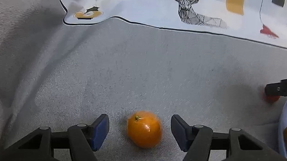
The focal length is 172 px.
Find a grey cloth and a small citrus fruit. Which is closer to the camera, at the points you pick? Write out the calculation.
Grey cloth: pixel (145, 69), depth: about 24.6 cm
Small citrus fruit: pixel (144, 129), depth: about 14.3 cm
Comparison: 14.3 < 24.6
Closer: small citrus fruit
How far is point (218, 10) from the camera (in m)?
0.397
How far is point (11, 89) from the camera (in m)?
0.171
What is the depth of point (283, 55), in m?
0.317
